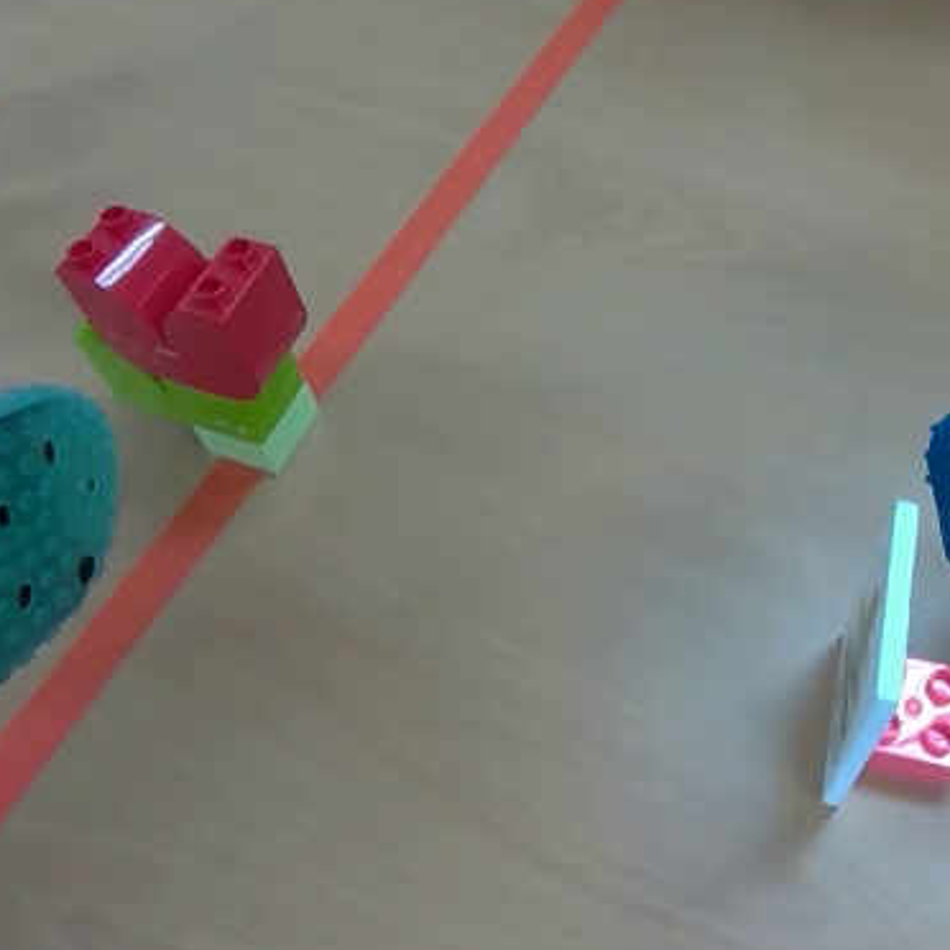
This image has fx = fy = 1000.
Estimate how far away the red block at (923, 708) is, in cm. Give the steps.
Actual size ~ 3.7 cm
Opposite edges: (911, 780), (932, 662)
Size in pixels = sqrt((932 - 911)**2 + (780 - 662)**2) = 120 px
Distance = focal length * actual size / size in pixels = 1000 * 3.7 / 120 = 30.8 cm
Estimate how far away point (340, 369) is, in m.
0.411
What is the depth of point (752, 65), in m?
0.514
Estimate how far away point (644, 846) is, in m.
0.307
